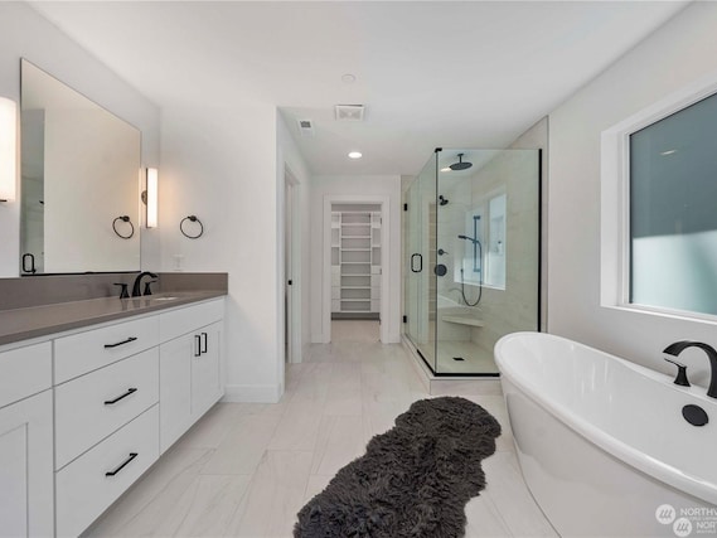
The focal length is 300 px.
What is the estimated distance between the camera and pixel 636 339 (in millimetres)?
1796

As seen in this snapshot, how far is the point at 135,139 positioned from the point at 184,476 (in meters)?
2.22

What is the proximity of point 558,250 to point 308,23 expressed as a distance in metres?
2.35

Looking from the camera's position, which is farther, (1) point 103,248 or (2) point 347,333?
(2) point 347,333

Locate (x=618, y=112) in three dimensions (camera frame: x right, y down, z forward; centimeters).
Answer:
(160, -97, 190)

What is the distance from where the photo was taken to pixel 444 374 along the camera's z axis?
2639 mm

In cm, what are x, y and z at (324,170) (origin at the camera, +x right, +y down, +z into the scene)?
(-47, -133, 404)

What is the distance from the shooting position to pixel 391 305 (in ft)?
14.3

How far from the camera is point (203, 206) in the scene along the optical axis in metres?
2.36

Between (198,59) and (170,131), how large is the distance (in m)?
0.78

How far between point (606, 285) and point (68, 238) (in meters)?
3.34

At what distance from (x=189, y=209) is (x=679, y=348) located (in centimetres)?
306

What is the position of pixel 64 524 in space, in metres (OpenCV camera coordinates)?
(-1.02, 0.88, 1.01)

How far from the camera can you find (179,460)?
1677mm

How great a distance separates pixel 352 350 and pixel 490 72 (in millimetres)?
3221

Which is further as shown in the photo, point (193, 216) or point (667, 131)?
point (193, 216)

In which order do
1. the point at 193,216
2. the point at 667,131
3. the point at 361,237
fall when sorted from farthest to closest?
the point at 361,237, the point at 193,216, the point at 667,131

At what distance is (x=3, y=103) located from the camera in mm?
1298

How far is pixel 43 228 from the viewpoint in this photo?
4.98 feet

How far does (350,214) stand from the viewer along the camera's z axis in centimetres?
653

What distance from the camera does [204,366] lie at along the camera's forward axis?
6.62 feet

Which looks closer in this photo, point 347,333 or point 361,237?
point 347,333

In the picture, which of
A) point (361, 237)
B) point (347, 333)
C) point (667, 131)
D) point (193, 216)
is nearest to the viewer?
point (667, 131)
